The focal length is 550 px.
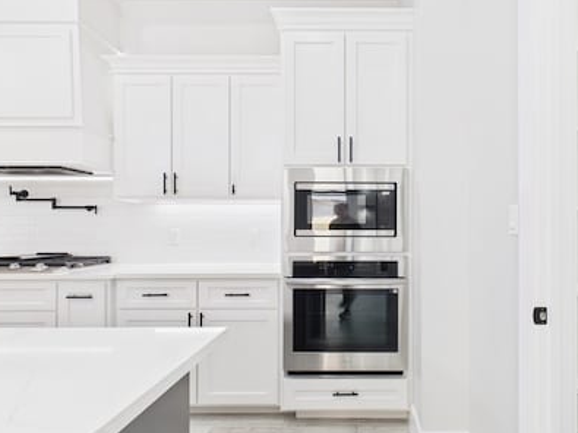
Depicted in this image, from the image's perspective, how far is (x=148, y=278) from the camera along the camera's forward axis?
3315 mm

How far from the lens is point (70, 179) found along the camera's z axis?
12.7 feet

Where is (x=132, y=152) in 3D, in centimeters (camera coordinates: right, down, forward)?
(-96, -40, 357)

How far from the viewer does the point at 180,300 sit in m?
3.31

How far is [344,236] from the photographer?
313 centimetres

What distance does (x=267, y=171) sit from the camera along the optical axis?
3507 millimetres

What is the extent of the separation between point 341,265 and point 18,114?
2076mm

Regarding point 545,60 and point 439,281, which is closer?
point 545,60

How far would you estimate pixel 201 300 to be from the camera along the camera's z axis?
3.29 meters

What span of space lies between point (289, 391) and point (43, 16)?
2.61 metres

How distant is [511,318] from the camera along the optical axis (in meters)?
1.82

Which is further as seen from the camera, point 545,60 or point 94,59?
point 94,59

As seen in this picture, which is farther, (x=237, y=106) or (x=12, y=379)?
(x=237, y=106)

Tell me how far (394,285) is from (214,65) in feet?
5.76

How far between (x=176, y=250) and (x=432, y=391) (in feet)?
6.70

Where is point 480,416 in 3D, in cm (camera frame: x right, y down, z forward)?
(84, 87, 232)

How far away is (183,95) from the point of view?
11.5 ft

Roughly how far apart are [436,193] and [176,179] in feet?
5.50

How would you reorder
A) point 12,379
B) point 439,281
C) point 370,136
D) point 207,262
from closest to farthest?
point 12,379
point 439,281
point 370,136
point 207,262

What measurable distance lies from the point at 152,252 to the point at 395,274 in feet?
5.73

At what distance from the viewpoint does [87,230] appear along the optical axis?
13.0 ft

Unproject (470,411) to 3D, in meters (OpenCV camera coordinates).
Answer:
(0.86, 0.93, 2.54)

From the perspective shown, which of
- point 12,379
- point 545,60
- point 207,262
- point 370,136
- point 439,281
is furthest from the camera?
point 207,262
